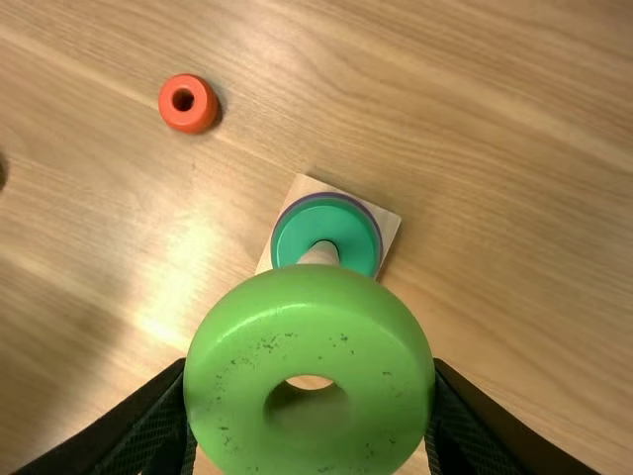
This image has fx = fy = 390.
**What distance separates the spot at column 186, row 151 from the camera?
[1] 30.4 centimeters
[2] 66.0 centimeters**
1

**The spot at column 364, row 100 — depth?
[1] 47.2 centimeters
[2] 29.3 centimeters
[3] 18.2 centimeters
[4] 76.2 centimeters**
2

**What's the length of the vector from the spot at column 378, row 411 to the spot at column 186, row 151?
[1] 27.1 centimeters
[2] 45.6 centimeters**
1

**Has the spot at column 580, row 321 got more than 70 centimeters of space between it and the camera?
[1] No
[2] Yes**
1

